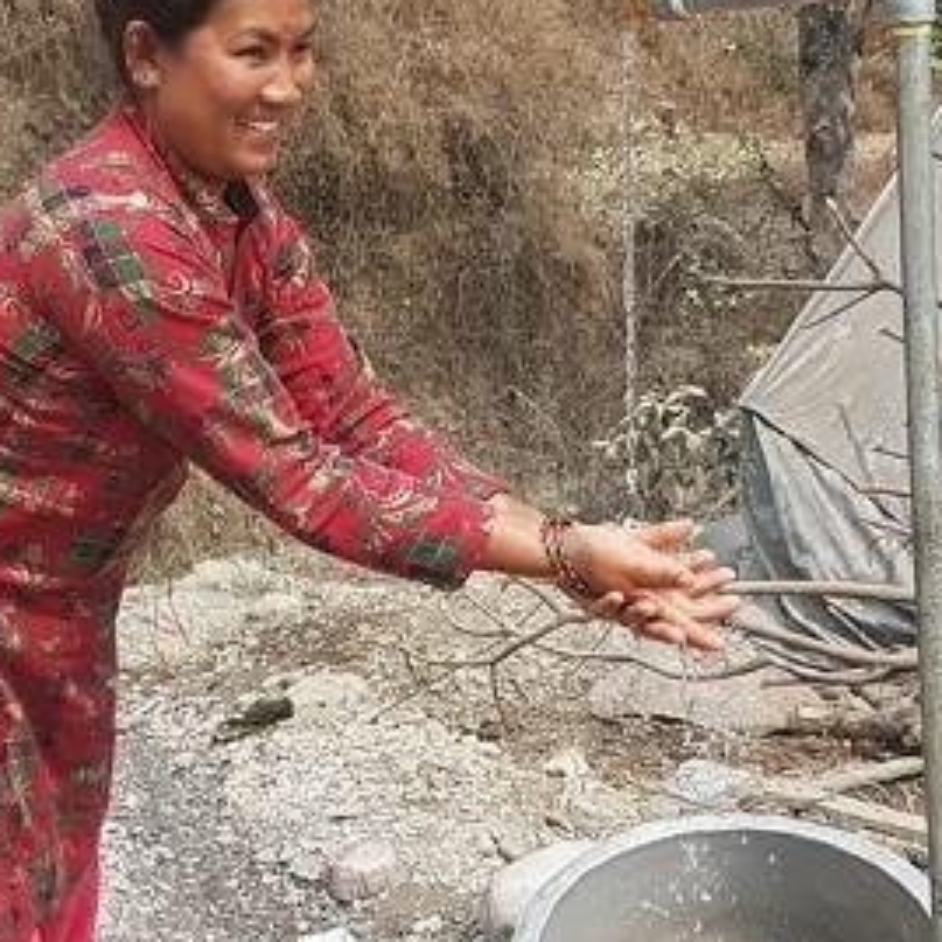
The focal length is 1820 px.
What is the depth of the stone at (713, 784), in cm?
321.9
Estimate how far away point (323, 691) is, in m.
3.580
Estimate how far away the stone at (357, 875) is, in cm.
286.3
